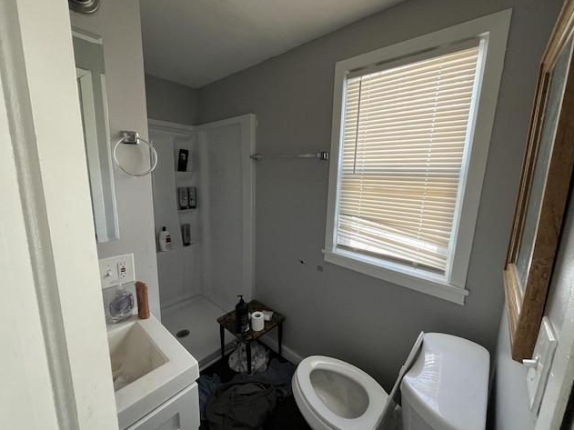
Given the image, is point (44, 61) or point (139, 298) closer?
point (44, 61)

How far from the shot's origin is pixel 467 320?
1.11m

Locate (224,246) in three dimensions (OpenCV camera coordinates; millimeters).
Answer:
(-648, 328, 2448)

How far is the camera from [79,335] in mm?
355

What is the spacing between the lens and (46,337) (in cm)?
32

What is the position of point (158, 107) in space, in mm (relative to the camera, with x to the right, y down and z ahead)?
(-1195, -1000, 2206)

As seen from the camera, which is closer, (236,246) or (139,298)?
(139,298)

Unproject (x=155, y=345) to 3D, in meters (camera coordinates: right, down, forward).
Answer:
(-0.55, 0.54, 0.98)

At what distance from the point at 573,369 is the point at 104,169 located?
55.3 inches

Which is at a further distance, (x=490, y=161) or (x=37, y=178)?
(x=490, y=161)

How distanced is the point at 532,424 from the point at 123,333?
1.38 meters

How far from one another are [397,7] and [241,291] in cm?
233

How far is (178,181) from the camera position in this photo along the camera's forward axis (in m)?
2.50

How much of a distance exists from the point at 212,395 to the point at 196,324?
3.11 ft

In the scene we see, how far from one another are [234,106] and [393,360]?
85.7 inches

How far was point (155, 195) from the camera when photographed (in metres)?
2.33

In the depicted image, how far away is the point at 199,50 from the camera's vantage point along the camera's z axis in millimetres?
1665

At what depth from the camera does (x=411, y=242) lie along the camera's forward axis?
1.27 m

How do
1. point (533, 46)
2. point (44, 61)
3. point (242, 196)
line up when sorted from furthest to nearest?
point (242, 196) → point (533, 46) → point (44, 61)

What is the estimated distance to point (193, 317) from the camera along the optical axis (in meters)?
2.47

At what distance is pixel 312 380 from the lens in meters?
1.41

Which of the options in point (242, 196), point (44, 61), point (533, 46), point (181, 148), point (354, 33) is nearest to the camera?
point (44, 61)

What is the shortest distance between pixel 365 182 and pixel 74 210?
1.32 metres
